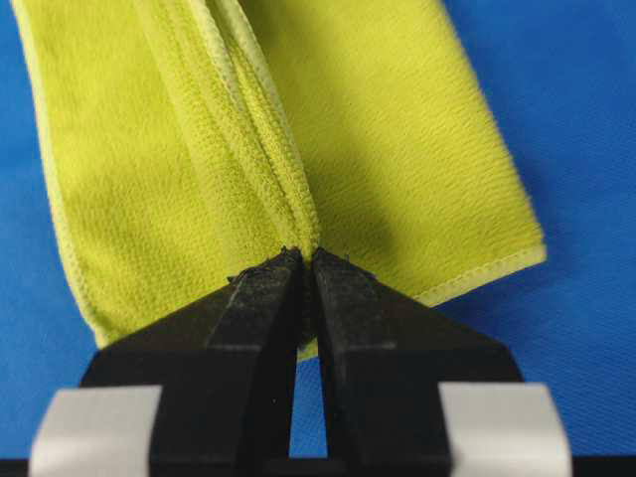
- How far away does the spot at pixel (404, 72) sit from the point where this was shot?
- 19.3 cm
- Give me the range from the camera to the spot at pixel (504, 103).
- 20.6 cm
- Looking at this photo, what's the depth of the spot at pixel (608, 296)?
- 19.3 cm
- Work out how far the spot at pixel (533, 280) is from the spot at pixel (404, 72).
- 7.4 cm
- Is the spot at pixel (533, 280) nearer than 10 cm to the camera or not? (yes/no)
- no
